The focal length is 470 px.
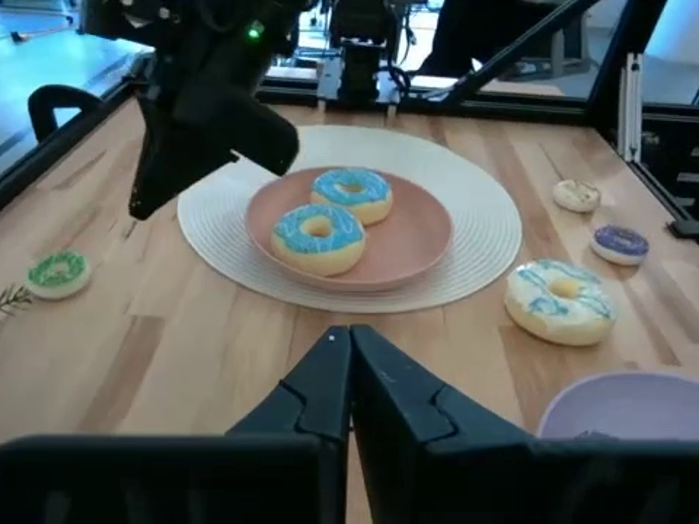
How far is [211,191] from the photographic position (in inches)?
20.34

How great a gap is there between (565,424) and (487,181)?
34.4cm

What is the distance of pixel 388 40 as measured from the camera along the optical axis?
2.164 ft

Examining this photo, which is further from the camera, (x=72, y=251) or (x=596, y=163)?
(x=596, y=163)

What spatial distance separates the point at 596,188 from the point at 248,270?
0.41 meters

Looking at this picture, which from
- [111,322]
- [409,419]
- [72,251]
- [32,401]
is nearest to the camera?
[409,419]

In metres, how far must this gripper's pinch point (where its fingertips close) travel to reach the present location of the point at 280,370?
0.24

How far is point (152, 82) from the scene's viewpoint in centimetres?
28.0

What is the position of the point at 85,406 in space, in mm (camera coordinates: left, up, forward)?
(175, -96, 296)

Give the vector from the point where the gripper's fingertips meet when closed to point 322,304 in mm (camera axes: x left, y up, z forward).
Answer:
(24, -15, 280)

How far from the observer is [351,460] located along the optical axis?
0.944ft

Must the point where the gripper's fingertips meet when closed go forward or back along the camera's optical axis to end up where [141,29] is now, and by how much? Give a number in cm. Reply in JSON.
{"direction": "forward", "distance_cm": 13.5}

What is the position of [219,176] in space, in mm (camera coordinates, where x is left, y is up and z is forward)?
(153, 100, 542)

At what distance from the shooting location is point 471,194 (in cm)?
55.4

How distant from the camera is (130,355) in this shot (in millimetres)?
333

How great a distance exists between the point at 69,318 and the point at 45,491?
0.38 meters

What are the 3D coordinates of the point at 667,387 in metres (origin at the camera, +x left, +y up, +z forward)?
(-0.212, -0.084, 0.331)

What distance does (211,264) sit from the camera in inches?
16.47

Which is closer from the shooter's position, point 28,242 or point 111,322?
point 111,322

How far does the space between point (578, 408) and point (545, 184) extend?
1.145 feet

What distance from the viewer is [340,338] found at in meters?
0.10

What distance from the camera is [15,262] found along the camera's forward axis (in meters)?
0.40

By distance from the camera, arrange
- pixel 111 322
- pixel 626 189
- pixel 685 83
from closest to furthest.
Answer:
1. pixel 111 322
2. pixel 626 189
3. pixel 685 83

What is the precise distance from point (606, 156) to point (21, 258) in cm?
71.7

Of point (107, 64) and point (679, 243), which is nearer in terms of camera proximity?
point (679, 243)

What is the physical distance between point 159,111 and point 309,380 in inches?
9.71

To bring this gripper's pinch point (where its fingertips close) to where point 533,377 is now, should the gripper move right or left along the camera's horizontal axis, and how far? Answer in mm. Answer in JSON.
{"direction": "right", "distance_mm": 133}
